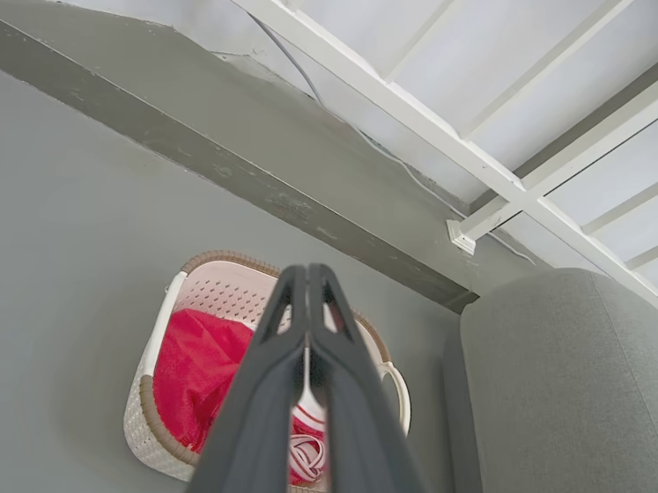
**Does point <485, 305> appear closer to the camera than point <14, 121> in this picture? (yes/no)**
No

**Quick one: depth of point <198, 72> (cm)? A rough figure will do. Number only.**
76

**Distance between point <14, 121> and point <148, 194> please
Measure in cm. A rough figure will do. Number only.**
20

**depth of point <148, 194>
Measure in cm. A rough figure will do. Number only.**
63

